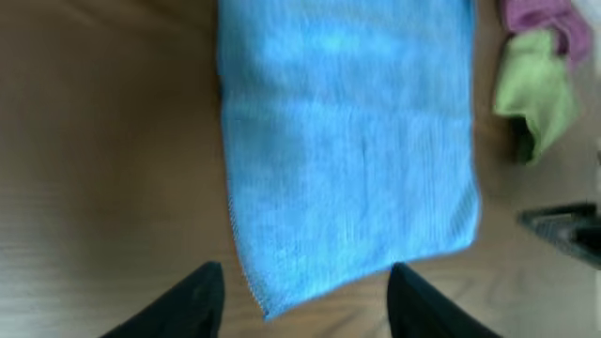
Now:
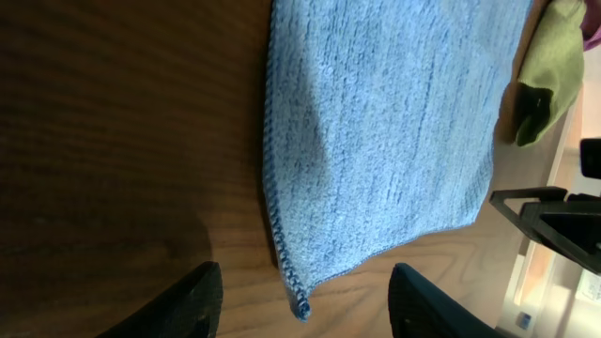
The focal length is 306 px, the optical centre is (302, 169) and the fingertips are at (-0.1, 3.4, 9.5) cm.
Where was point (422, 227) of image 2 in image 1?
[398, 256]
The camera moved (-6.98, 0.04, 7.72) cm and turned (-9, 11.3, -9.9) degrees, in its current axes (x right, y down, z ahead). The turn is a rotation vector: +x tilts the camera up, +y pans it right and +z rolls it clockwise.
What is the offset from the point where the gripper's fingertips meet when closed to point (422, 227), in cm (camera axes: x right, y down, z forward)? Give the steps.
Match in image 1: (398, 256)
Lens distortion: small
Without the rotation = (398, 256) rotated by (9, -11.3, 9.9) degrees = (322, 213)
Shift in x = 322 - 422 = -100 px
Pixels from centre = 322 - 302 = 20 px
Depth = (focal length · move right - pixels from centre · move ahead) / shift = (306 · (-6.98) - 20 · 7.72) / (-100) = (-2135.88 - 154.4) / (-100) = -2290.28 / (-100) = 22.9 cm
Right of the camera = (x - centre x) · depth / focal length = (422 - 302) · 22.9 / 306 = 9.0 cm
Down from the camera = (y - centre y) · depth / focal length = (227 - 169) · 22.9 / 306 = 4.3 cm
From the fingertips = (right, down, depth) - fingertips = (9.0, 4.3, 22.9) - (-0.1, 3.4, 9.5) = (9.1, 0.9, 13.4) cm
Between the fingers? no
